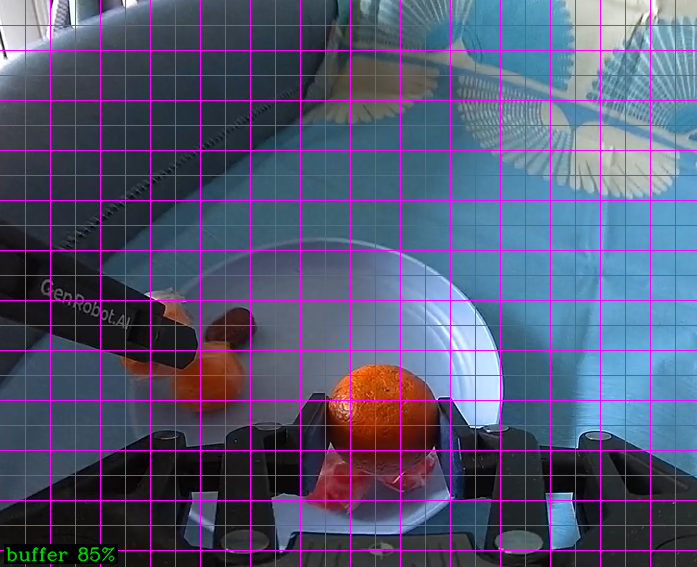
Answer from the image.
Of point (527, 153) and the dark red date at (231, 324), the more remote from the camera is point (527, 153).
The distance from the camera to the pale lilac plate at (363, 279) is 29.5 cm.
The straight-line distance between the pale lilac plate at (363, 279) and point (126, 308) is 19.4 cm.
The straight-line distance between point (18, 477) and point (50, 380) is 6.6 cm.
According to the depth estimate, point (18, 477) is 20.2 cm from the camera.
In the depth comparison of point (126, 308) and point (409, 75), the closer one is point (126, 308).
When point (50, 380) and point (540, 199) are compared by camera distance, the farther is point (540, 199).
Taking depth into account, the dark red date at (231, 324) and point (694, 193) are 46.0 cm apart.
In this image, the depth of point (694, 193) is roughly 38.2 cm.
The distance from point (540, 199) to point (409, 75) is 24.4 cm.
